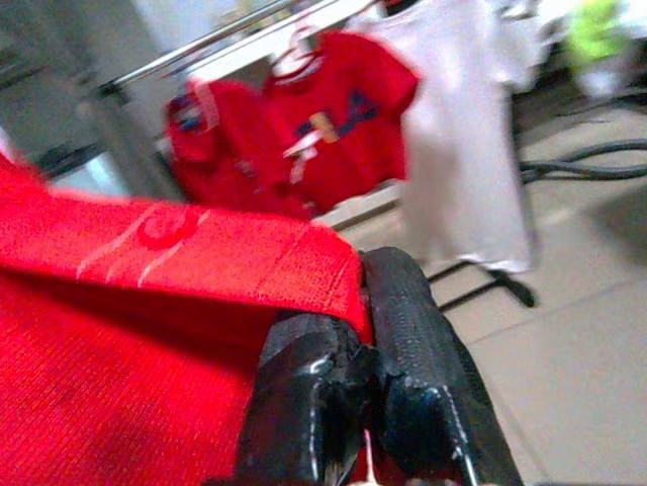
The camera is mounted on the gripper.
need distance the surface at (411, 312) to the surface at (352, 158)
Round it. Use a full sentence. The vector from the surface at (411, 312) to the surface at (352, 158) has a length of 35 inches.
Measure the surface at (322, 297) to the surface at (254, 148), straight line. Round it. Use a full sentence. Measured in 3D, the distance from the surface at (322, 297) to the surface at (254, 148) is 33 inches.
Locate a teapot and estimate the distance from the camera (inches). The camera can't see the teapot from here.
